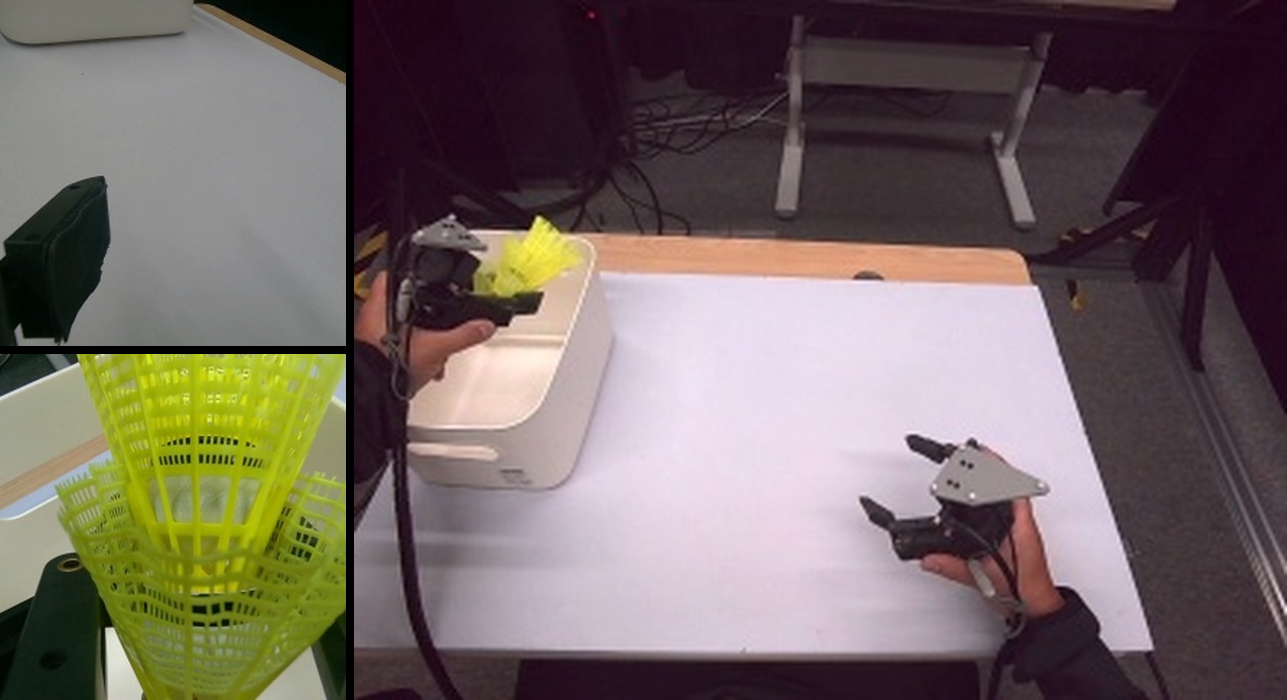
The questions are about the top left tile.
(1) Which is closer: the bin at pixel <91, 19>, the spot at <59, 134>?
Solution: the spot at <59, 134>
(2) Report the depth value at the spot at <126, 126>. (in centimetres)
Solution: 26.9 cm
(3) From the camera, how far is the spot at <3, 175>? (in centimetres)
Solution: 21.3 cm
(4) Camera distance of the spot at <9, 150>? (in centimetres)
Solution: 23.2 cm
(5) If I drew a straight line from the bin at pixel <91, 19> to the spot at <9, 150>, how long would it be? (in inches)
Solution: 8.3 in
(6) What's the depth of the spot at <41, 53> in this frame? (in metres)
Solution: 0.350 m
